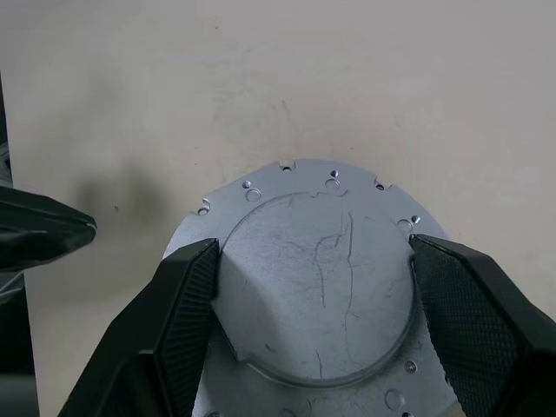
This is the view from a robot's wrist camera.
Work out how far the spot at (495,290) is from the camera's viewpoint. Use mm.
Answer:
Approximately 65 mm
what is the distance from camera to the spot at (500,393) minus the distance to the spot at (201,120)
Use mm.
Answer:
Approximately -140 mm
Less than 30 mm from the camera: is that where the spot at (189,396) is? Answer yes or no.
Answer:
No
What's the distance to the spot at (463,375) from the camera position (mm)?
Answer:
Approximately 70 mm
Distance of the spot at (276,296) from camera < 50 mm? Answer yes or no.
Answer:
No
